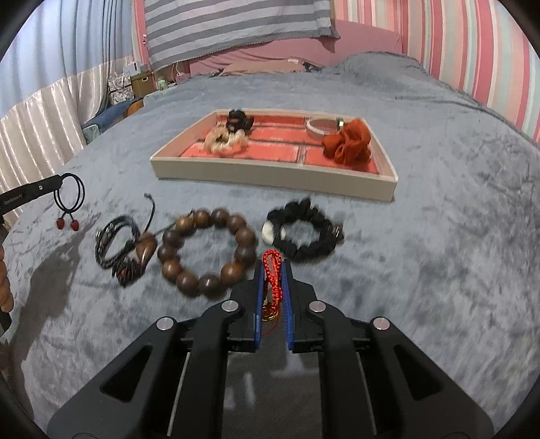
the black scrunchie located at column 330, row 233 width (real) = 56 mm
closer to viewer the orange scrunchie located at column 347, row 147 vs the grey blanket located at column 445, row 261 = the grey blanket
